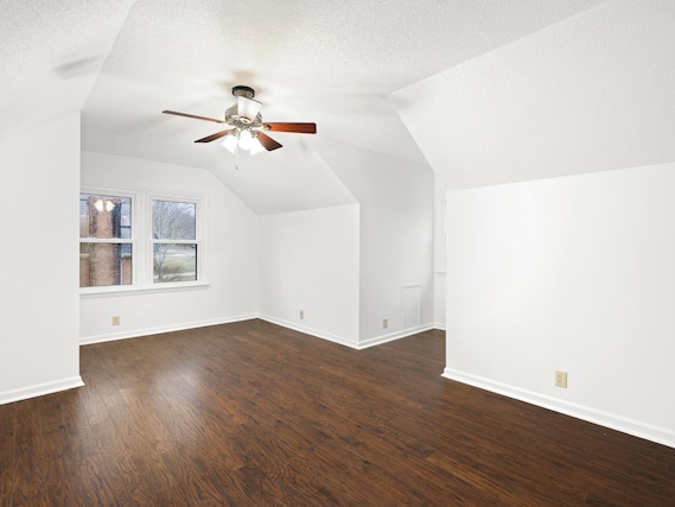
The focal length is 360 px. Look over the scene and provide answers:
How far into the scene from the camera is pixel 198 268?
5473 mm

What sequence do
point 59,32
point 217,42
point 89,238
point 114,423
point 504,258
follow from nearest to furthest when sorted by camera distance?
point 59,32 → point 217,42 → point 114,423 → point 504,258 → point 89,238

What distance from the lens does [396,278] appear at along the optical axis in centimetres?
483

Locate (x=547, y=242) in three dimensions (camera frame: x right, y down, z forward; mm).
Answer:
(1625, -82, 2768)

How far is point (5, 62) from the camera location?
1.45 m

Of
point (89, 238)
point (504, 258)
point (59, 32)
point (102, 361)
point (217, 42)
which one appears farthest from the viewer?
point (89, 238)

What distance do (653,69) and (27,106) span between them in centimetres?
355

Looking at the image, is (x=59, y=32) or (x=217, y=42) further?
(x=217, y=42)

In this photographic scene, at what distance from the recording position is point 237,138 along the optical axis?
2.94 metres

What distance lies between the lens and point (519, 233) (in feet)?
9.61

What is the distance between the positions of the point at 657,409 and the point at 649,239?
3.56 feet

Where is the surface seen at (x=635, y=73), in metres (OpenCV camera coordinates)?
(1.57, -0.95, 1.89)

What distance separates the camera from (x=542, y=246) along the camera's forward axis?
2796 millimetres

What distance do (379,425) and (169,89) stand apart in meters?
2.90

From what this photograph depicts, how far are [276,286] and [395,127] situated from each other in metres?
3.22

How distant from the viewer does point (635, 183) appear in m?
2.35

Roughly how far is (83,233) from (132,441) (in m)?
3.27

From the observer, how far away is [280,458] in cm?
207

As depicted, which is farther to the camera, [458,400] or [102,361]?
[102,361]

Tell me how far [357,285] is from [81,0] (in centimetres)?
352

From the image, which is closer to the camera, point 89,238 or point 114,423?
point 114,423

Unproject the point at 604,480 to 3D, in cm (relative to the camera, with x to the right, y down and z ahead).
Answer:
(141, 119, 189)

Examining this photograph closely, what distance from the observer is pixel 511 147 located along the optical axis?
264 cm
